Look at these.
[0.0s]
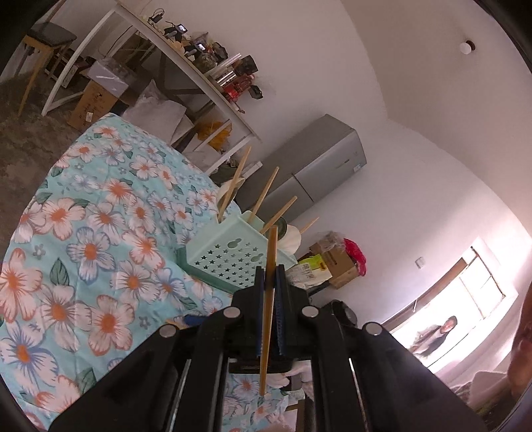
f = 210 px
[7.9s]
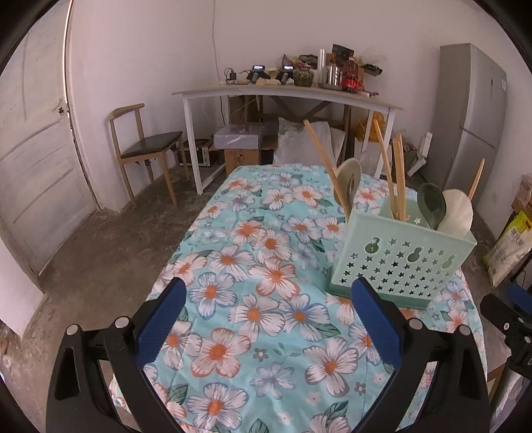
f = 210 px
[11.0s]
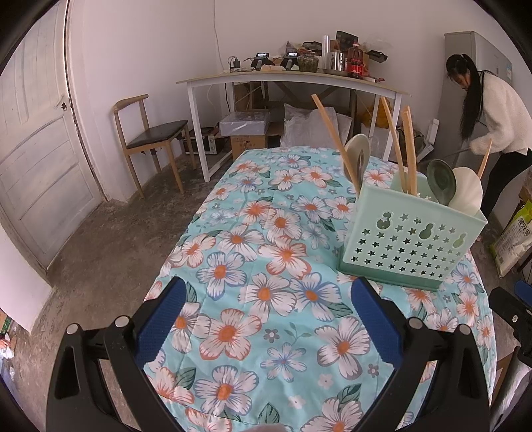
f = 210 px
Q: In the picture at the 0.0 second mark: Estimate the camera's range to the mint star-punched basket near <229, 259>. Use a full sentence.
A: The depth of the mint star-punched basket near <229, 259> is 0.33 metres.
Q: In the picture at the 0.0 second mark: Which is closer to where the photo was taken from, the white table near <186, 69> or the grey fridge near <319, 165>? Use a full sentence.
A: Of the white table near <186, 69> and the grey fridge near <319, 165>, the camera is closer to the white table.
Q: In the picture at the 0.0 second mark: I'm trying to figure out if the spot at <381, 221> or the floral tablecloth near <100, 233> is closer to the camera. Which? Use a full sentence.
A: Of the floral tablecloth near <100, 233> and the spot at <381, 221>, the one nearer the lens is the floral tablecloth near <100, 233>.
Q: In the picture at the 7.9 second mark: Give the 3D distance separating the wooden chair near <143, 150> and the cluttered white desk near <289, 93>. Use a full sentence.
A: From the wooden chair near <143, 150> to the cluttered white desk near <289, 93> it is 0.89 metres.
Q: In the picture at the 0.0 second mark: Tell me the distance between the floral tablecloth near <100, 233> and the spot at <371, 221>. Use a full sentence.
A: As the crow flies, the floral tablecloth near <100, 233> to the spot at <371, 221> is 2.32 metres.
